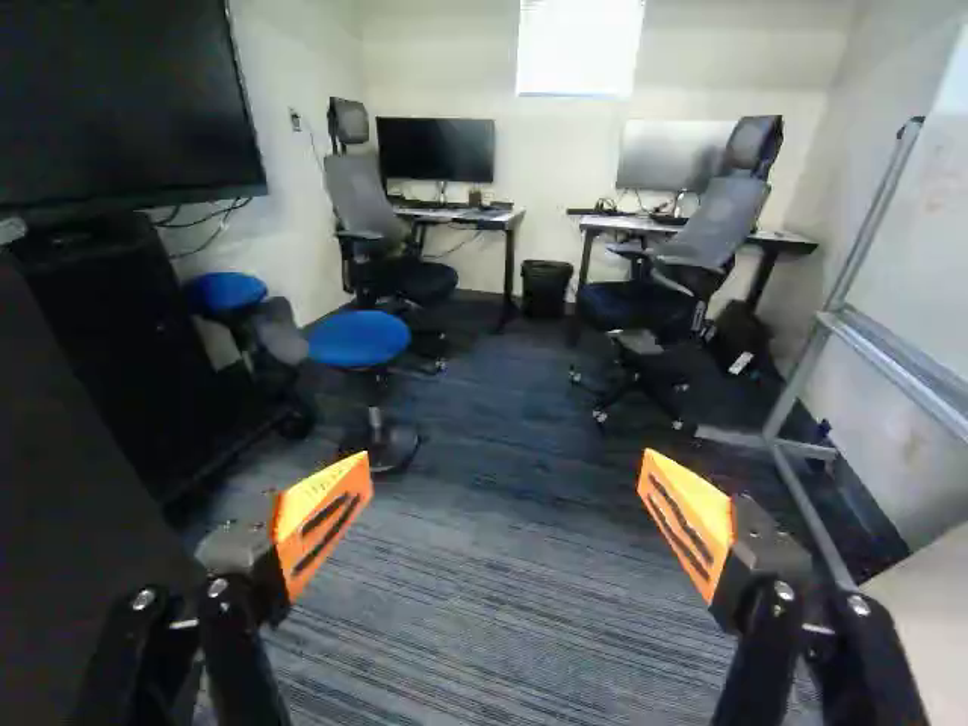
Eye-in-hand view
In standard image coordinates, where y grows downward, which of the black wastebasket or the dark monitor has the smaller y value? The dark monitor
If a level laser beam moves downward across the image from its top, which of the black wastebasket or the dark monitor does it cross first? The dark monitor
